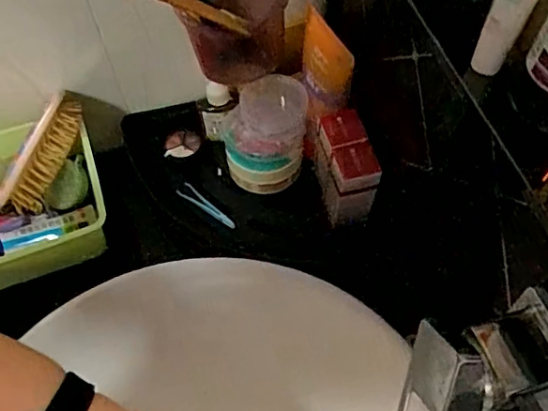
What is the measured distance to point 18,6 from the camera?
44.3cm

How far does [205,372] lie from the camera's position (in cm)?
47.1

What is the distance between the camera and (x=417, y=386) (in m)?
0.300

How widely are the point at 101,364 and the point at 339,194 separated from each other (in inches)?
10.04

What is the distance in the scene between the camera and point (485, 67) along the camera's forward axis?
0.304 m

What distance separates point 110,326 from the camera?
1.485 ft

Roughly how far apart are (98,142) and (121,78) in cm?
10.2

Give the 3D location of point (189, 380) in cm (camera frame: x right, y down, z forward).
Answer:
(-7.5, 15.4, 47.3)

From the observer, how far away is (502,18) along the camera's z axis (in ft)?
0.912

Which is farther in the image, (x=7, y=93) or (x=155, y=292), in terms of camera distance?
(x=7, y=93)

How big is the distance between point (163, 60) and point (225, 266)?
0.211 m

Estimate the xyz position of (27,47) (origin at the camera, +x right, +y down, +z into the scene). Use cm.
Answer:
(-21.9, -14.1, 47.4)

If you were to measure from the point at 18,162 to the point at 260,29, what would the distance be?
237 mm

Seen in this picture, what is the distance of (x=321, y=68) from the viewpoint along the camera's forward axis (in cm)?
48.9

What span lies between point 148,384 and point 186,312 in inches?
2.86

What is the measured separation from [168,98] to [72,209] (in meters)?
0.152

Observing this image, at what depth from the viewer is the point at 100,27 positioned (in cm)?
47.2

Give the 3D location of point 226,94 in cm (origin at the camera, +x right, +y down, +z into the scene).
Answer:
(-4.8, -11.3, 54.4)

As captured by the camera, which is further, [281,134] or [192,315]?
[281,134]

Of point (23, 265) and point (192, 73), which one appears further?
point (192, 73)

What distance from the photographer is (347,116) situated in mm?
493
